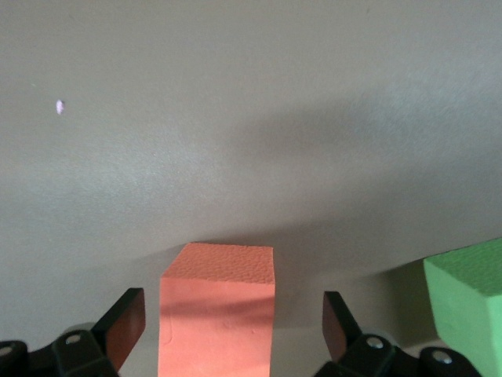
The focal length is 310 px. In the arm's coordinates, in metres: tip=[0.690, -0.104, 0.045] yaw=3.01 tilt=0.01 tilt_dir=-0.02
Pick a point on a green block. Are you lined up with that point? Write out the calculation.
Green block: at (464, 276)
Spot straight below the gripper: (234, 306)
Offset right in the image ≈ 0.135 m
Offset up in the image ≈ 0.008 m
Image right, in the arm's axes = (cos(yaw), sin(yaw)) = (cos(3.01), sin(3.01)) = (-0.991, 0.131)
Image up, in the arm's axes = (-sin(yaw), cos(yaw)) = (-0.131, -0.991)
Move = offset right × image right + offset up × image up = 0.135 × (-0.991, 0.131) + 0.008 × (-0.131, -0.991) = (-0.135, 0.010) m
Target = tip + move = (0.690, -0.104) + (-0.135, 0.010) = (0.555, -0.094) m
Length of the move = √((-0.135)² + 0.010²) = 0.135 m
Lined up (within 0.02 m)? 0.135 ≥ 0.02, so no
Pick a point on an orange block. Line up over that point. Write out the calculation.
Orange block: at (218, 287)
Spot straight below the gripper: (234, 306)
Offset right in the image ≈ -0.007 m
Offset up in the image ≈ 0.015 m
Image right, in the arm's axes = (cos(yaw), sin(yaw)) = (cos(3.01), sin(3.01)) = (-0.991, 0.131)
Image up, in the arm's axes = (-sin(yaw), cos(yaw)) = (-0.131, -0.991)
Move = offset right × image right + offset up × image up = -0.007 × (-0.991, 0.131) + 0.015 × (-0.131, -0.991) = (0.005, -0.016) m
Target = tip + move = (0.690, -0.104) + (0.005, -0.016) = (0.695, -0.120) m
Length of the move = √(0.005² + (-0.016)²) = 0.017 m
Lined up to begin with (within 0.02 m)? 0.017 < 0.02, so yes
